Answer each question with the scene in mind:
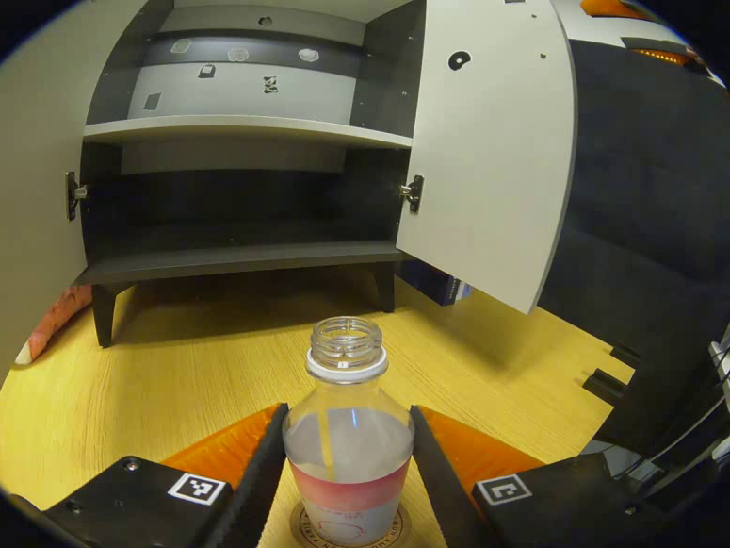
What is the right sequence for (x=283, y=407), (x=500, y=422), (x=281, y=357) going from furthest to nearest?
1. (x=281, y=357)
2. (x=500, y=422)
3. (x=283, y=407)

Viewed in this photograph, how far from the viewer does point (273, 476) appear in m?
0.092

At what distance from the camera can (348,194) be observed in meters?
0.593

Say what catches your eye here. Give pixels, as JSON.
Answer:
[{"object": "round coaster", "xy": [306, 536]}, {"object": "cabinet", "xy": [240, 133]}]

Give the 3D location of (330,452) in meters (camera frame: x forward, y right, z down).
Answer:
(0.096, -0.013, 0.077)

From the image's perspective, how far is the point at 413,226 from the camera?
40.9 cm

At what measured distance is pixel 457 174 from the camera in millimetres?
334

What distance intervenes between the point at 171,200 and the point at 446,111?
50.1cm

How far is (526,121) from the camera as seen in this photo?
240 mm

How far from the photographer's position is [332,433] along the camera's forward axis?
100 millimetres

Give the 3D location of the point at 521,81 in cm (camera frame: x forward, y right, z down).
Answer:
(22.9, 17.1, -23.7)

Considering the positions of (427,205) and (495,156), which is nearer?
(495,156)

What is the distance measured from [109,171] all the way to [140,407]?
0.413 metres

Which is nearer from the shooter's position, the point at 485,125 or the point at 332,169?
the point at 485,125

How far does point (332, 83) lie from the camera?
20.80 inches

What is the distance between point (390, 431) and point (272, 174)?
0.568 meters

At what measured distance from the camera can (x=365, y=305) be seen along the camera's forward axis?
0.505 m

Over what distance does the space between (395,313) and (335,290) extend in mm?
122
